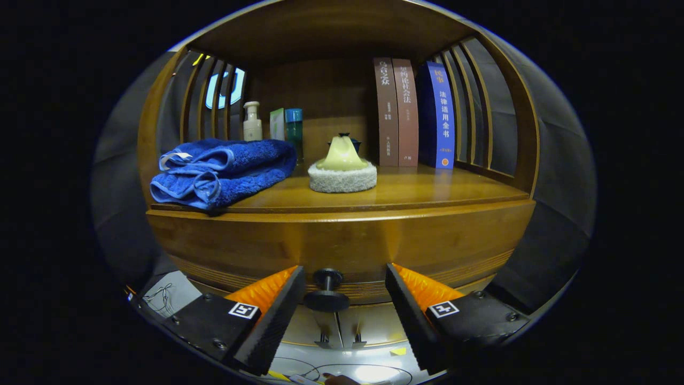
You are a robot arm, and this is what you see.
Q: At which pixel can you see the folded blue towel, and how far away, in centimetres?
A: (222,171), 14 centimetres
Q: What's the camera's distance to the surface at (477,111)? Roughly is fine. Reply in plain English.
A: It's 21 centimetres away.
Q: How far does the surface at (456,202) lie from the point of view of this shot? Roughly is fine. Reply in plain English.
A: The depth is 13 centimetres.
